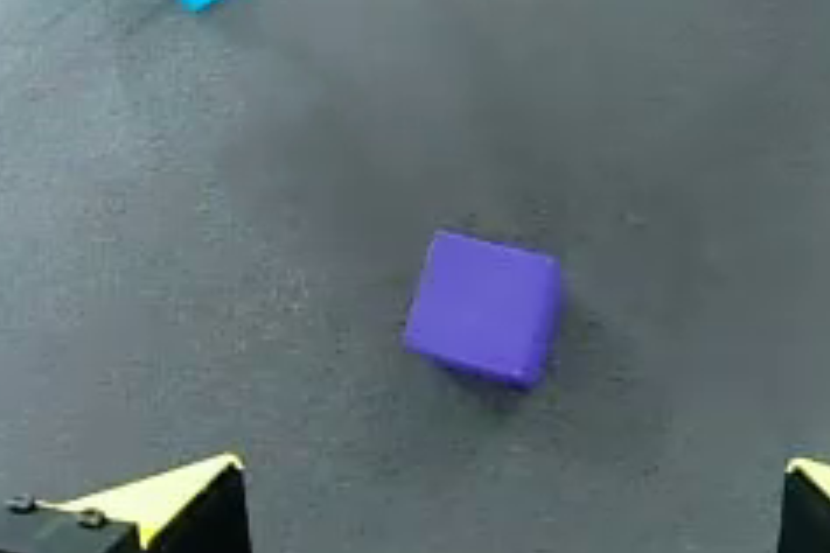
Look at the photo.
[request] Hey, how wide's the purple cube near (485, 309)? [cm] Digits only.
[reply] 3.5
